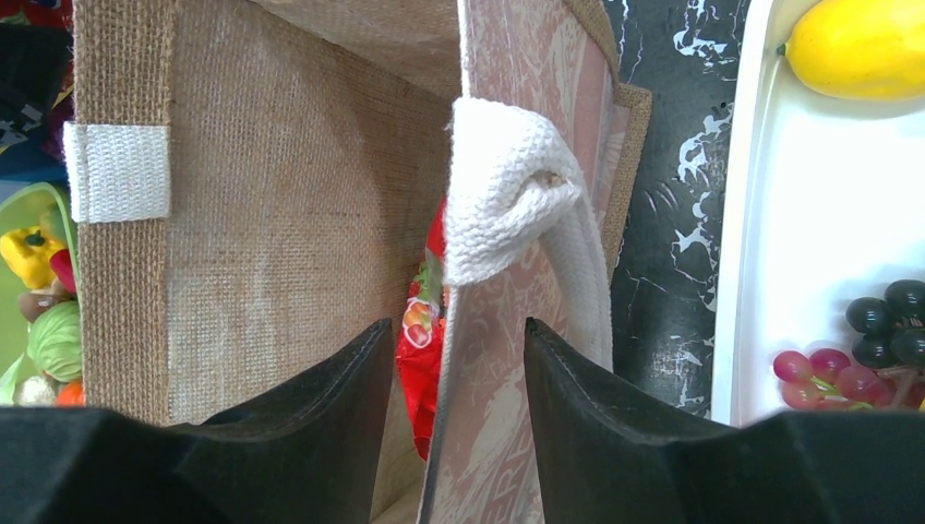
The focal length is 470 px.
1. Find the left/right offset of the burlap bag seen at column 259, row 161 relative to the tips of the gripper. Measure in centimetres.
That's 7.9 cm left.
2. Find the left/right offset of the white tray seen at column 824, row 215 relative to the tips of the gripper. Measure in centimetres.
That's 20.6 cm right.
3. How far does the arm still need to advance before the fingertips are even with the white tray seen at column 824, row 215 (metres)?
Looks like 0.107 m.
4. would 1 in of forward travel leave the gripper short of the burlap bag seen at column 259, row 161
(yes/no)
Yes
